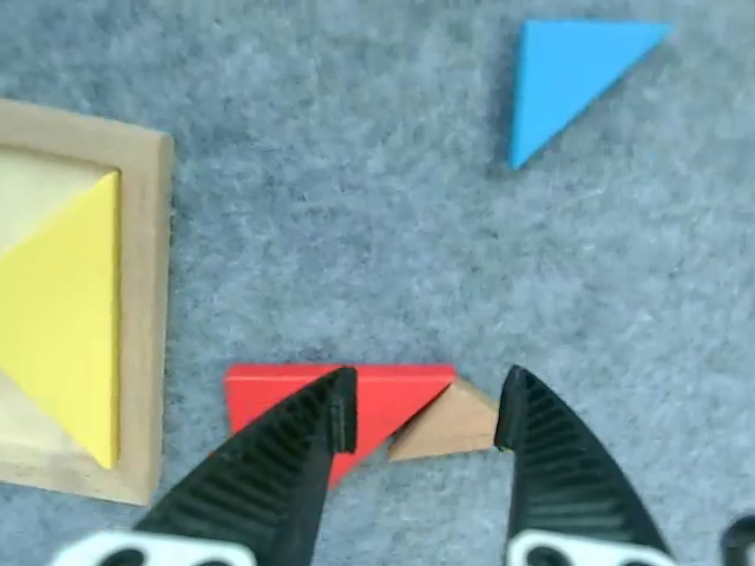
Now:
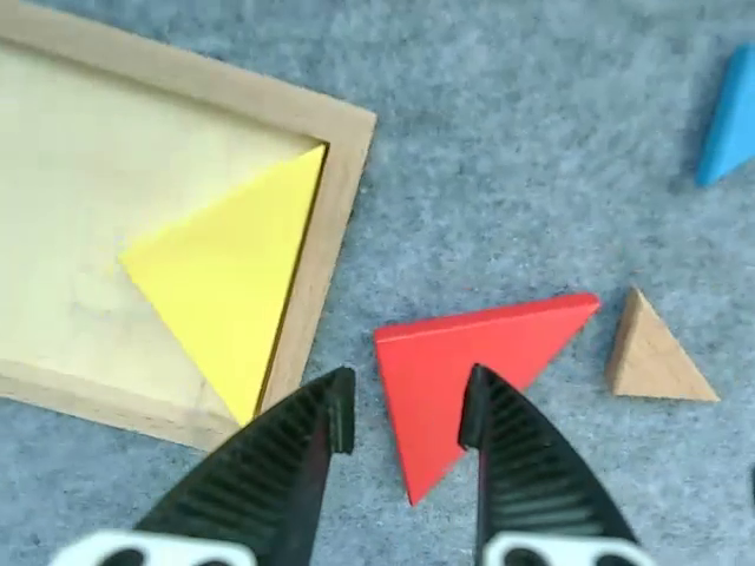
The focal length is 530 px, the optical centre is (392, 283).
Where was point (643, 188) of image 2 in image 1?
[460, 179]
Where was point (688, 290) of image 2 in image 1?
[536, 278]
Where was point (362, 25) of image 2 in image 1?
[139, 46]
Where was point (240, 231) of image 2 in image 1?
[51, 269]
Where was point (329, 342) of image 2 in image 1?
[182, 372]
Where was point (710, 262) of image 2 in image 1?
[551, 246]
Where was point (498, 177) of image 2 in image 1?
[308, 185]
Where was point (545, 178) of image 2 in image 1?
[356, 180]
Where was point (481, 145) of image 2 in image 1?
[283, 154]
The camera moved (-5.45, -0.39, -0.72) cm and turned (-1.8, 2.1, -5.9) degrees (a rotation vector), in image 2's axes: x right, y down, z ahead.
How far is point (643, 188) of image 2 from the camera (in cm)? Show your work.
Match in image 1: (460, 179)
Lens distortion: small
With the camera's turn undone = (460, 179) rotated by (1.8, -2.1, 5.9) degrees = (452, 169)
Shift in x = 452 - 643 = -191 px
Pixels from centre = 452 - 392 = 60 px
Depth = (focal length * move right - pixels from centre * move ahead) / shift = (530 * (-5.45) - 60 * (-0.72)) / (-191) = (-2888.5 - (-43.2)) / (-191) = -2845.3 / (-191) = 14.9 cm
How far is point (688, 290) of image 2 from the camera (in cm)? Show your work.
Match in image 1: (536, 278)
Lens distortion: small
With the camera's turn undone = (536, 278) rotated by (1.8, -2.1, 5.9) degrees = (516, 275)
Shift in x = 516 - 688 = -172 px
Pixels from centre = 516 - 392 = 124 px
Depth = (focal length * move right - pixels from centre * move ahead) / shift = (530 * (-5.45) - 124 * (-0.72)) / (-172) = (-2888.5 - (-89.28)) / (-172) = -2799.22 / (-172) = 16.3 cm
